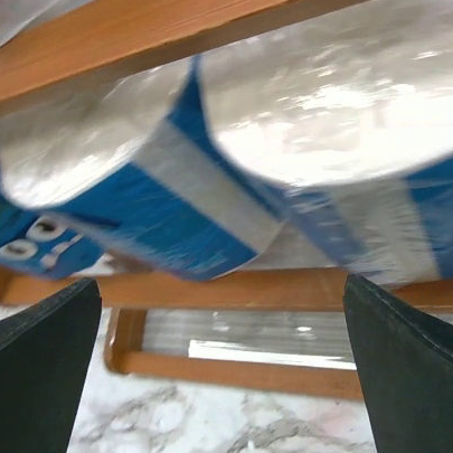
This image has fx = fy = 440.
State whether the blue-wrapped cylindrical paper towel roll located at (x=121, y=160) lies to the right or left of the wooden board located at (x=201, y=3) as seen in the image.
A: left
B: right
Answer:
A: left
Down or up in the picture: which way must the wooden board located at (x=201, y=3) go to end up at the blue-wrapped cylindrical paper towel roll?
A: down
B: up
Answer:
A: down
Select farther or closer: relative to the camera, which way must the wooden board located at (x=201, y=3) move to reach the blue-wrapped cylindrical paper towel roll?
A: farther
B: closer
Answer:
A: farther
